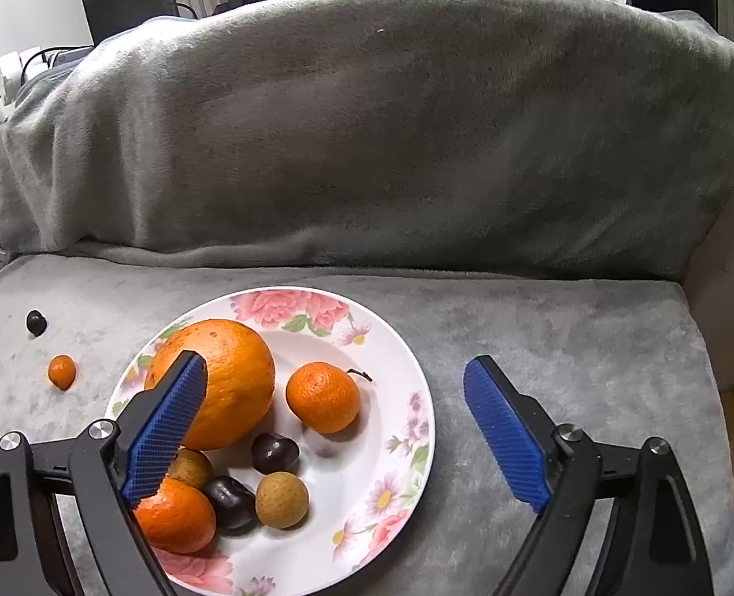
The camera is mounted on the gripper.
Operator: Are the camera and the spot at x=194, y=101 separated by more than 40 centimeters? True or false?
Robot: False.
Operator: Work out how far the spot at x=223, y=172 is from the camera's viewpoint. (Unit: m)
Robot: Around 0.220 meters.
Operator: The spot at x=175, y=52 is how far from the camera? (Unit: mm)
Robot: Around 159 millimeters.
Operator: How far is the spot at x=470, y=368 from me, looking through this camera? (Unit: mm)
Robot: Around 115 millimeters.
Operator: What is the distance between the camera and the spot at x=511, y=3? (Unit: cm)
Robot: Around 12.2 centimeters.
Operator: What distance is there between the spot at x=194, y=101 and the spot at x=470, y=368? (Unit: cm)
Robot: Around 21.4 centimeters.
